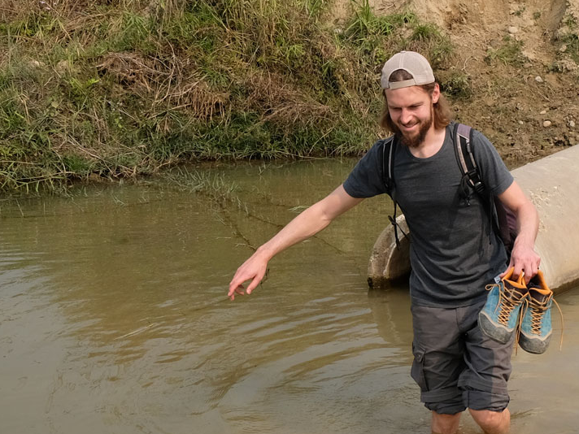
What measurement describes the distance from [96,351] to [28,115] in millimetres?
4327

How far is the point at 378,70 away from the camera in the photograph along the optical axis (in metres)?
10.3

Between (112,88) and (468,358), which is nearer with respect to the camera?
(468,358)

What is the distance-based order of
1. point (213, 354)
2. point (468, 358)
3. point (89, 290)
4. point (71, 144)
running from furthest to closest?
point (71, 144) > point (89, 290) > point (213, 354) > point (468, 358)

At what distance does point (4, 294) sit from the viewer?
6.68 metres

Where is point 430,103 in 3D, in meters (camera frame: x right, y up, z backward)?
(0.50, 0.41, -4.12)

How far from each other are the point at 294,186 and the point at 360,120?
136 centimetres

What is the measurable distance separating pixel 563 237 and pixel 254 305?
5.74 feet

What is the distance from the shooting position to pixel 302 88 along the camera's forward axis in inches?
403

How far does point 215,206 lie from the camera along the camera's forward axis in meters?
8.62

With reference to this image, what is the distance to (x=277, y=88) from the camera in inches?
399

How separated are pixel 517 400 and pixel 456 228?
1.13 metres

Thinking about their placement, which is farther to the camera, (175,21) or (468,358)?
(175,21)

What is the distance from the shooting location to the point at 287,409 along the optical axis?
5.05 metres

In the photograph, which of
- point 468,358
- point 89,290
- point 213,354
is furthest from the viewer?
point 89,290

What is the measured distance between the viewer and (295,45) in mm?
10232

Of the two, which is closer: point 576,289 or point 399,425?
point 399,425

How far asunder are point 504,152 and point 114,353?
524 centimetres

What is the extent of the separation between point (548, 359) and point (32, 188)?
5.13m

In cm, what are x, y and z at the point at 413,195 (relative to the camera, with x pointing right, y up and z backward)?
(45, 8, -421)

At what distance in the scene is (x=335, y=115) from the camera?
10.2 meters

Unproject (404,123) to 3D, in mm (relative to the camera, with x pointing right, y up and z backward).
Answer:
(403, 330, -4062)

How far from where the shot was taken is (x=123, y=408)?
16.6 ft
